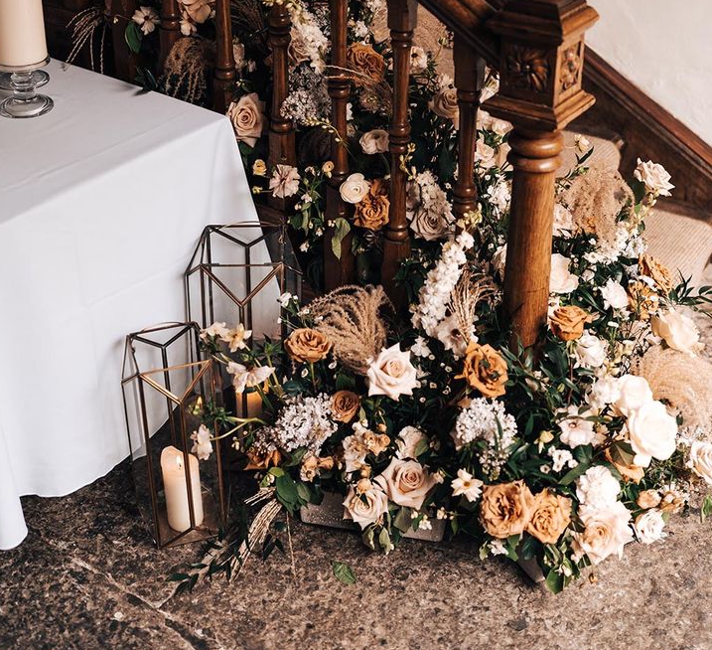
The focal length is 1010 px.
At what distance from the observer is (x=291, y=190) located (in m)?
2.14

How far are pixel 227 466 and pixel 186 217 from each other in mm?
543

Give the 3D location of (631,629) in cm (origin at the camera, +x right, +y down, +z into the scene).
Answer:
(51, 57, 189)

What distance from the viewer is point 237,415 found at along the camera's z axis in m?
2.10

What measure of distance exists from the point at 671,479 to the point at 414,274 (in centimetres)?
65

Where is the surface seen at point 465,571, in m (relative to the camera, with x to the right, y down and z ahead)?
(0.22, 0.49, 2.00)

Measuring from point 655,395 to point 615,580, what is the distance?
0.37 meters

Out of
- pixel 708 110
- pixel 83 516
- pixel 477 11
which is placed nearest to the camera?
pixel 477 11

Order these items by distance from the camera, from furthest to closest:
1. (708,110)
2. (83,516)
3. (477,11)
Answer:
(708,110) → (83,516) → (477,11)

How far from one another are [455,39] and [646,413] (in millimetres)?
751

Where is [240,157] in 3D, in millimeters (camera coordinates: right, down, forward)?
(-237, -344, 2083)

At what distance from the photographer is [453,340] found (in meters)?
1.90

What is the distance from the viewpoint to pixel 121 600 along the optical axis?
191 centimetres

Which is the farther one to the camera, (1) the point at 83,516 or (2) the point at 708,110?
(2) the point at 708,110

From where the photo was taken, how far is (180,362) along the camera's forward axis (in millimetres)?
2067

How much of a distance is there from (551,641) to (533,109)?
956 mm

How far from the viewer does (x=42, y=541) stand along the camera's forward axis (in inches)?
80.4

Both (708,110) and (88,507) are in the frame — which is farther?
(708,110)

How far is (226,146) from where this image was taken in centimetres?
200

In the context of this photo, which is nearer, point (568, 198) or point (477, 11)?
point (477, 11)

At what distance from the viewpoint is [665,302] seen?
213cm

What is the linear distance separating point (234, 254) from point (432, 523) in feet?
2.22

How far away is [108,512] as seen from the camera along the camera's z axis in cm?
211
